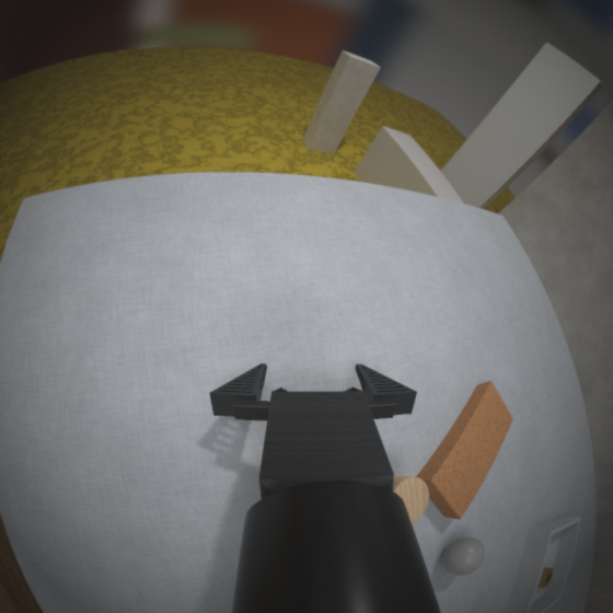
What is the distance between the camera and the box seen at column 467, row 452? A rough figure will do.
Somewhere near 7 in.
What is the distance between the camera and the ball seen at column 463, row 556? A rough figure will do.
Somewhere near 5 in.
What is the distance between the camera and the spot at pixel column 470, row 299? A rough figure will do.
Somewhere near 12 in.
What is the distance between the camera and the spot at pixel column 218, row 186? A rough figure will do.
Somewhere near 10 in.
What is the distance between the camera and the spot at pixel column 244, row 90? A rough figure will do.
Somewhere near 71 in.
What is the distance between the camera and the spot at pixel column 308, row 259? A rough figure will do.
Somewhere near 10 in.
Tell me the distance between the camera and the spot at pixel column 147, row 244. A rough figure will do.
8 in.
